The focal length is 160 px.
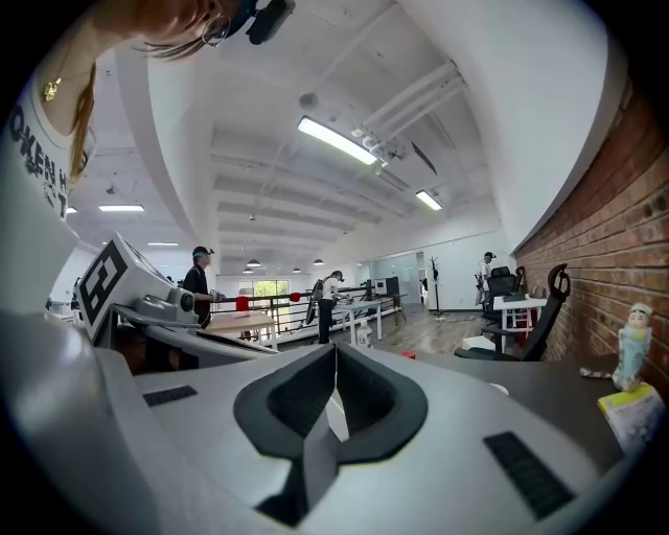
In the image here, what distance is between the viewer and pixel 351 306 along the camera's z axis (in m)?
2.72

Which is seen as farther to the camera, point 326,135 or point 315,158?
point 315,158

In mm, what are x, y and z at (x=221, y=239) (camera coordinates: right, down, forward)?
(-4707, -1079, 5541)

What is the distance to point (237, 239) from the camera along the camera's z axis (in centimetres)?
566.7

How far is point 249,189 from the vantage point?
333.4 cm

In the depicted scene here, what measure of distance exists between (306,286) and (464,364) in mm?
5716

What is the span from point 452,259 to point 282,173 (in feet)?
16.25

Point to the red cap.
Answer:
(409, 355)

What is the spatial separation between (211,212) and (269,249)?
98.98 inches

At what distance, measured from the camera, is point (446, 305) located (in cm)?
412.8

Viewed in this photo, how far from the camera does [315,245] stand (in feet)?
20.91

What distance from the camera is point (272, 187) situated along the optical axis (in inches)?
138.89

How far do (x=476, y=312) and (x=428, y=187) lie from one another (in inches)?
138.16

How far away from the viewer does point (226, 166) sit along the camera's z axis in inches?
100.16

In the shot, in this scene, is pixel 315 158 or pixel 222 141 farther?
pixel 315 158

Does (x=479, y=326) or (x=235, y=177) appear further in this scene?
(x=235, y=177)

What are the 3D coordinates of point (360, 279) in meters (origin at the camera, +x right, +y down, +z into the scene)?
(0.848, 0.486, 5.757)

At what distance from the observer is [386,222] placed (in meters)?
5.81
